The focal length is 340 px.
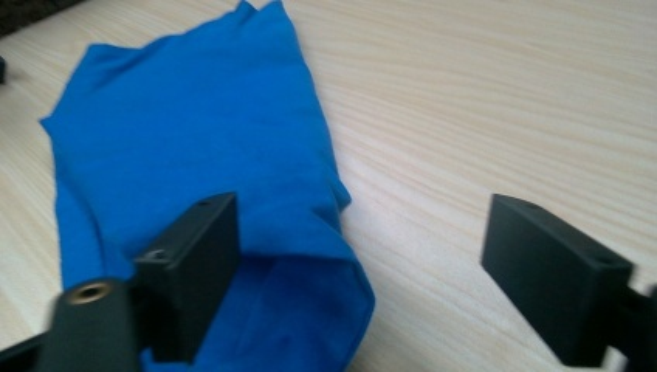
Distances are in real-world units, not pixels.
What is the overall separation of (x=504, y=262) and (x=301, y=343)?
0.272 feet

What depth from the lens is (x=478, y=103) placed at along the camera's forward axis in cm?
20.9

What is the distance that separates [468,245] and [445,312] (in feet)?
0.110

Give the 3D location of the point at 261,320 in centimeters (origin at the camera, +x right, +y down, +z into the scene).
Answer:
(-2.8, 5.6, 13.9)

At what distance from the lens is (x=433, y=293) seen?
142 millimetres

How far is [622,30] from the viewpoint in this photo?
0.242 metres

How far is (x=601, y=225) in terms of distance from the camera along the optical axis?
6.01 inches

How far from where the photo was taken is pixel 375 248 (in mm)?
156

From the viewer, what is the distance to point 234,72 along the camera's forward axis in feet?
0.766

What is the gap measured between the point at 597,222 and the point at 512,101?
8.8 cm

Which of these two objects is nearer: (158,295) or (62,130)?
(158,295)

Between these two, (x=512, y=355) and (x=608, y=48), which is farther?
(x=608, y=48)

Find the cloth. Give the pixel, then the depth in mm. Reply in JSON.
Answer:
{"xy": [200, 132], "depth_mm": 201}

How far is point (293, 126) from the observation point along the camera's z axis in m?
0.196

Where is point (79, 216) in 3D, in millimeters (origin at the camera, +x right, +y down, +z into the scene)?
(-133, 16, 179)

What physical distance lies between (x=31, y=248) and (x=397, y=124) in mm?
210

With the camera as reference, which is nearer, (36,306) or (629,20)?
(36,306)

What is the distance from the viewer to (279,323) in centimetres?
13.8
